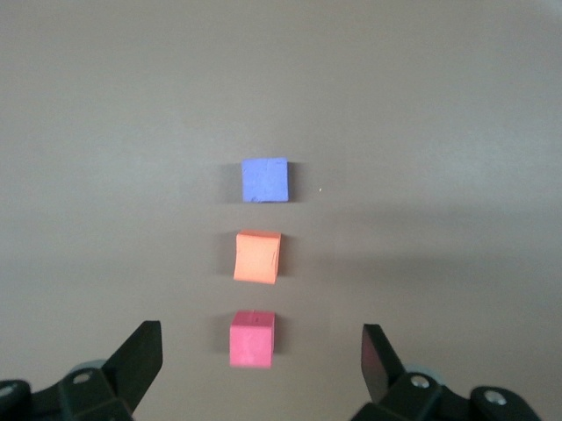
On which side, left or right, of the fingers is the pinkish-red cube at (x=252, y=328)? left
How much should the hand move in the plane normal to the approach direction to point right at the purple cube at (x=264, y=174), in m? 0.016 m to the left, then 0.089 m up
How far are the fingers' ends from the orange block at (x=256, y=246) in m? roughly 0.317 m
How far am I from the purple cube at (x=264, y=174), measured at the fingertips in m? roughly 0.322 m
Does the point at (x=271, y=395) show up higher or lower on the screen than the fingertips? lower
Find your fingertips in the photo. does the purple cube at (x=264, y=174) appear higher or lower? higher
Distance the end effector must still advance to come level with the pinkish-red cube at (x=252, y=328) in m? roughly 0.308 m
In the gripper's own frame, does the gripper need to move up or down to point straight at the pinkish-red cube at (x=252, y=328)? down
